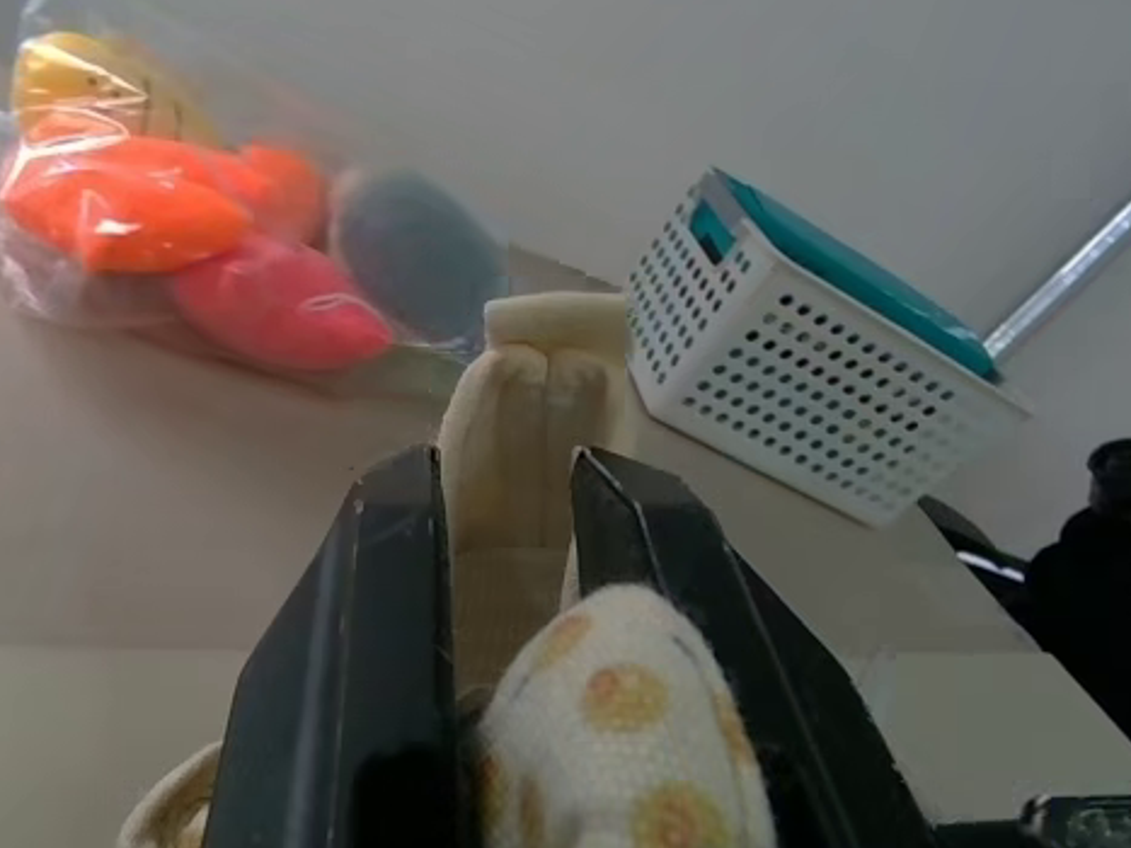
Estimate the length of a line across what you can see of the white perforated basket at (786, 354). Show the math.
True size ~ 24.0 cm
Edge pixels: (640, 262), (958, 462)
Size in pixels = sqrt((958 - 640)**2 + (462 - 262)**2) = 376 px
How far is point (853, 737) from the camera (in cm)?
6.4
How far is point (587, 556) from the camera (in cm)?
8.6
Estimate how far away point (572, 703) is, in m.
0.062
